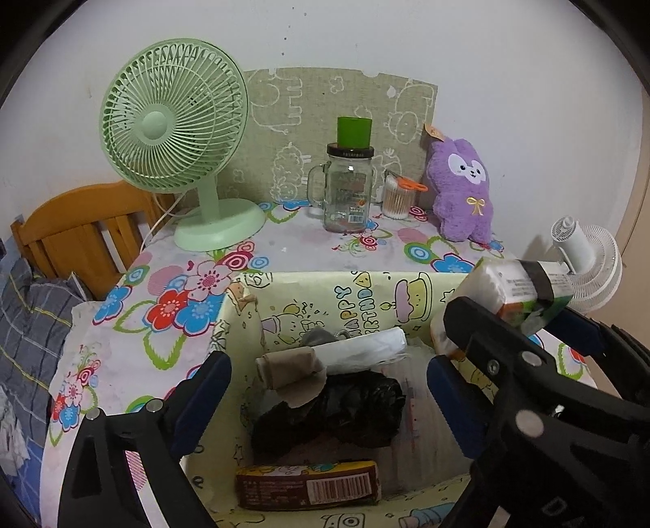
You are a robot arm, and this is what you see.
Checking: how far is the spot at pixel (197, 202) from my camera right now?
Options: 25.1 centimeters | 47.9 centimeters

47.9 centimeters

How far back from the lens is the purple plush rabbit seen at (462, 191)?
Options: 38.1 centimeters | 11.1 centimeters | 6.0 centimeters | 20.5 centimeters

38.1 centimeters

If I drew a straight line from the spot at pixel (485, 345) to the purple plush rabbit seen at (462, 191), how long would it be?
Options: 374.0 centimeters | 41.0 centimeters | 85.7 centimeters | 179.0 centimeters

41.0 centimeters

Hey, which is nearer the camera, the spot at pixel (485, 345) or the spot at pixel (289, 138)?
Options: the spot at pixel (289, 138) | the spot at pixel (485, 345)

the spot at pixel (485, 345)

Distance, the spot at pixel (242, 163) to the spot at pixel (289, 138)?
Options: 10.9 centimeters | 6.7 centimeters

10.9 centimeters

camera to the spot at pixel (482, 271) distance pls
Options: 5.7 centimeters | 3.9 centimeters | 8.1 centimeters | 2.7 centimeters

8.1 centimeters

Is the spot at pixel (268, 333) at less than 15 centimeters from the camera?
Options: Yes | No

No

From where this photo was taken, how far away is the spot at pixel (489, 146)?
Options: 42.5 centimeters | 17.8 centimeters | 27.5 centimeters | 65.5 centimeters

42.5 centimeters

